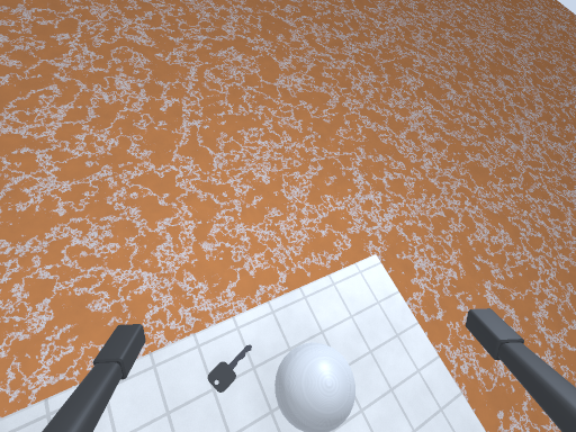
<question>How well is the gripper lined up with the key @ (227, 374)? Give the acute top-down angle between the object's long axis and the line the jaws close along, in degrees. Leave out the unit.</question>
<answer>45</answer>
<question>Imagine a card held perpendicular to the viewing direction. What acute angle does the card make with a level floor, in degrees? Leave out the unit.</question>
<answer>34</answer>
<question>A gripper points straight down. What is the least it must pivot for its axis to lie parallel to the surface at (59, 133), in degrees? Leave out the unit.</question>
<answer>90</answer>
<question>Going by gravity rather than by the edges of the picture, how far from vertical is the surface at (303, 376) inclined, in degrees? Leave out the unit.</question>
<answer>55</answer>
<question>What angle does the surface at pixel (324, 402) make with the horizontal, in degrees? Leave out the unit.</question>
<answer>22</answer>
